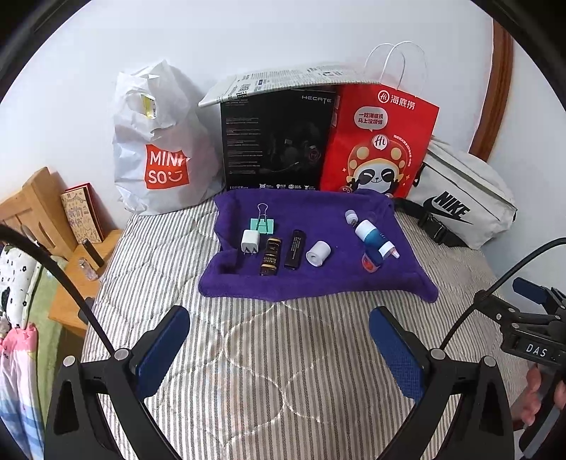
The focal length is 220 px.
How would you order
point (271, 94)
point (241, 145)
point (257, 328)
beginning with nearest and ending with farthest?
point (257, 328)
point (271, 94)
point (241, 145)

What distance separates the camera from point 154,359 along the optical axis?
68 millimetres

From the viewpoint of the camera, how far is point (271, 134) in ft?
1.224

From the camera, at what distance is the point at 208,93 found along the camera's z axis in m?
0.282

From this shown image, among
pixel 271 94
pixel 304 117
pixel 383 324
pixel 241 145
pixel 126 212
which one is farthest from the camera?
pixel 126 212

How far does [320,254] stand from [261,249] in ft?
0.324

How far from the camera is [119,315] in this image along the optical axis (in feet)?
0.873

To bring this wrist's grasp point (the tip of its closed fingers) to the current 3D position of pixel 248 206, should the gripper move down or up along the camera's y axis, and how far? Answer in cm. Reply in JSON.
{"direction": "up", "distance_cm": 11.1}

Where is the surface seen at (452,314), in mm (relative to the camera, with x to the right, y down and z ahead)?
(319, 126, 290)

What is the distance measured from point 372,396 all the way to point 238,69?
2.034ft

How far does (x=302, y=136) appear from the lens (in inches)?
14.88

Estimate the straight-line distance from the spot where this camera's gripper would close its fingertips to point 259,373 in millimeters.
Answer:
167

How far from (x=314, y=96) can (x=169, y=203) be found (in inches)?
13.58

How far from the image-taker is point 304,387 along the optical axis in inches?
8.92

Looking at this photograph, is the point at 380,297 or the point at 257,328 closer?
the point at 257,328

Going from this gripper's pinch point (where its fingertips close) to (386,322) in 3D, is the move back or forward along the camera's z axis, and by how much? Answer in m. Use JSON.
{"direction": "back", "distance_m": 0.039}

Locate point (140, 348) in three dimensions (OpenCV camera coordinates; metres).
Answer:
(-0.057, 0.042, 0.068)

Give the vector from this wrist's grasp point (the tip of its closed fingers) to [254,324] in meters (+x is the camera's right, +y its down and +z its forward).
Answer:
(-0.033, 0.073, 0.153)

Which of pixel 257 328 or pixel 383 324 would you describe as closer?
pixel 383 324

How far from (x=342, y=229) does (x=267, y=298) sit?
0.202 metres

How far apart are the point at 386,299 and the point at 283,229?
0.714ft

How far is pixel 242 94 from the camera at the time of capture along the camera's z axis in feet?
0.809

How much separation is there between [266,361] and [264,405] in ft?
0.196

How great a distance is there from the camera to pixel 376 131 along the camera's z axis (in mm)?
355

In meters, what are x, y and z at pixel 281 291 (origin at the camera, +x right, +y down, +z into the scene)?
(0.002, 0.063, 0.296)

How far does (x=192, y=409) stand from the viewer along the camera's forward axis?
19.5 cm

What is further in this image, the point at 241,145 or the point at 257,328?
the point at 241,145
